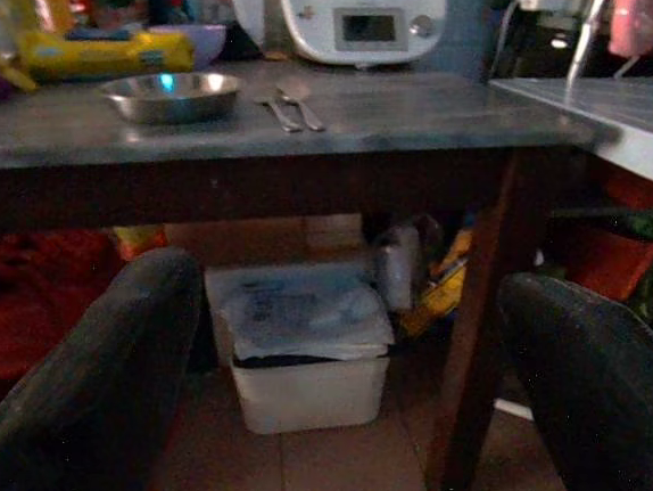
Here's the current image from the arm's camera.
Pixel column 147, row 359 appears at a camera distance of 0.070 m.
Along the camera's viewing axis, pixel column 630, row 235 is 1.001 m out.
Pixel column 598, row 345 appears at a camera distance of 0.070 m.
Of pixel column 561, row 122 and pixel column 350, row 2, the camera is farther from pixel column 350, row 2.
